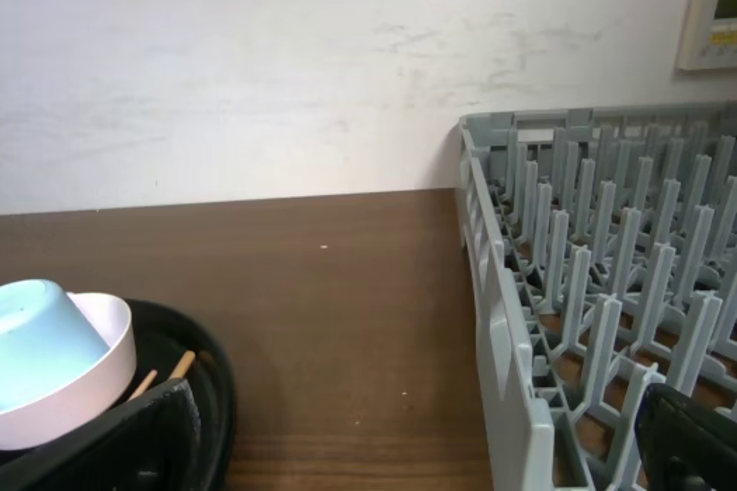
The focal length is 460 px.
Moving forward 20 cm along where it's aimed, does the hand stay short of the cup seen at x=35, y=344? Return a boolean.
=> False
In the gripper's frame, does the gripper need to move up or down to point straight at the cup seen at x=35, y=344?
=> Down
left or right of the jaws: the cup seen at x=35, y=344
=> Left
